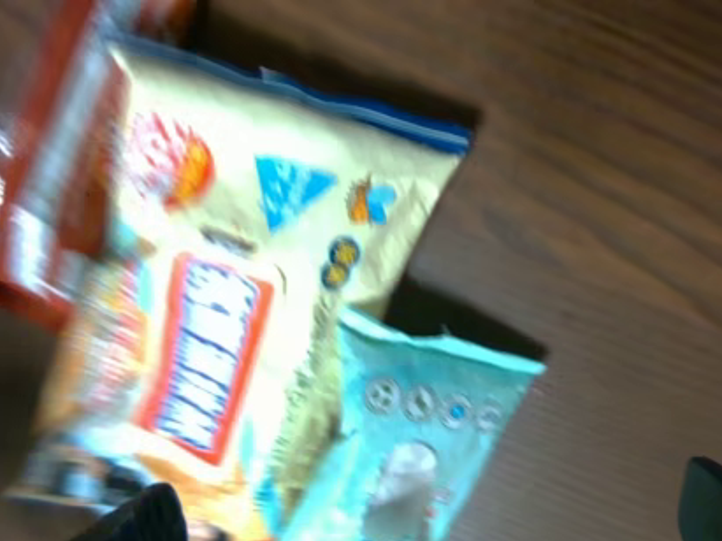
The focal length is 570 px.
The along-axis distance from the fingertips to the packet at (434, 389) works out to 117 millimeters.
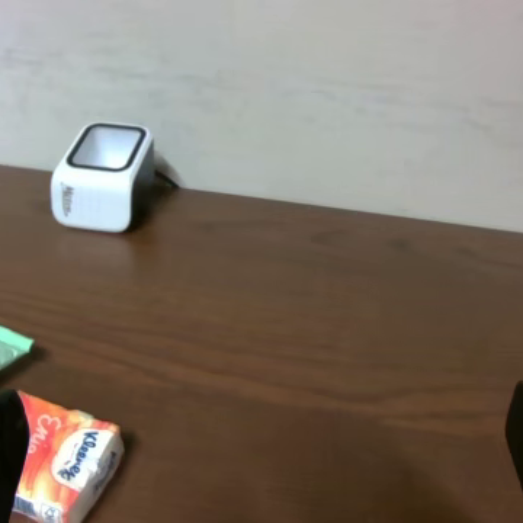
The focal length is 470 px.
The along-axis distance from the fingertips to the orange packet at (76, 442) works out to 114 millimeters.
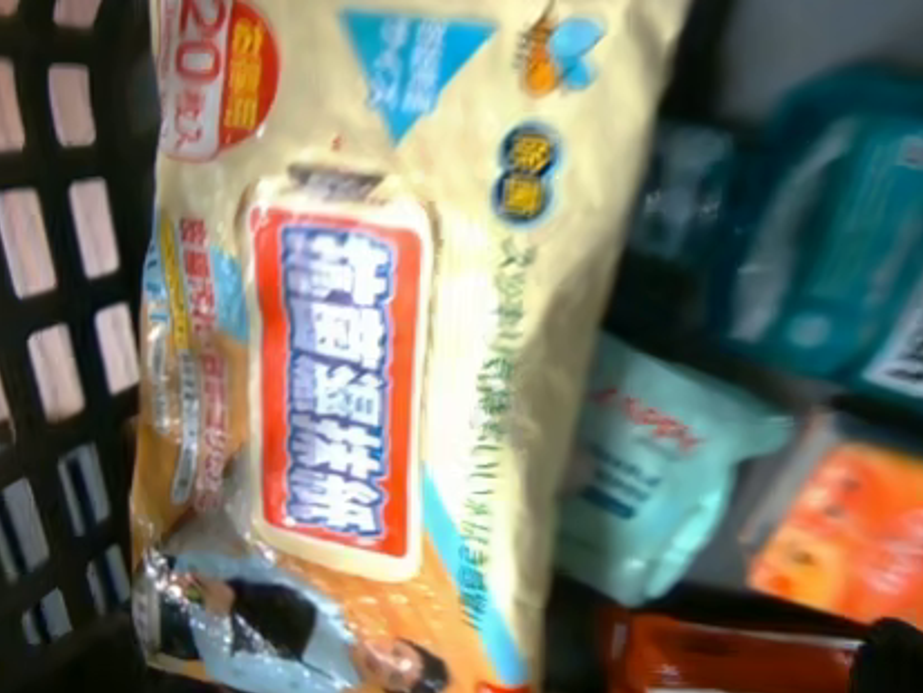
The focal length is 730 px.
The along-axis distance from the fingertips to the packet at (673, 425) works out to 97 millimeters.
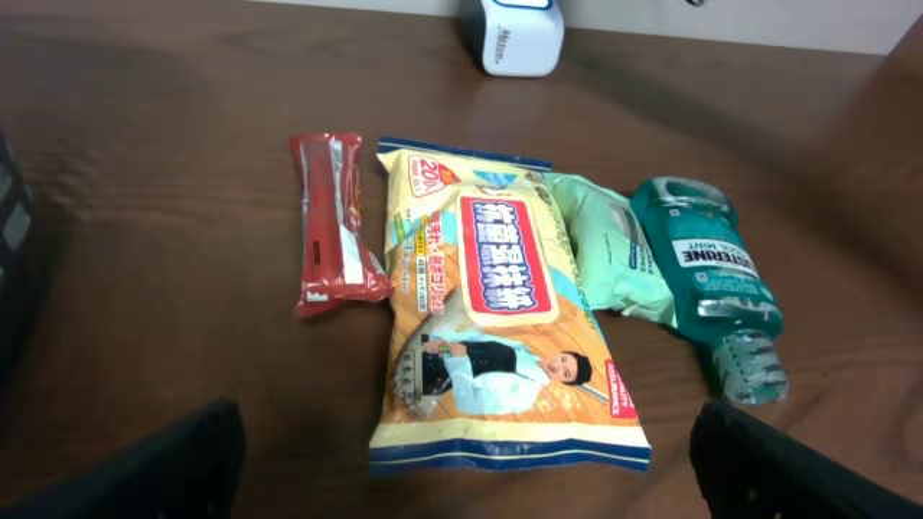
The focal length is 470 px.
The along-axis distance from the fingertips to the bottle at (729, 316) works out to 163 millimeters.
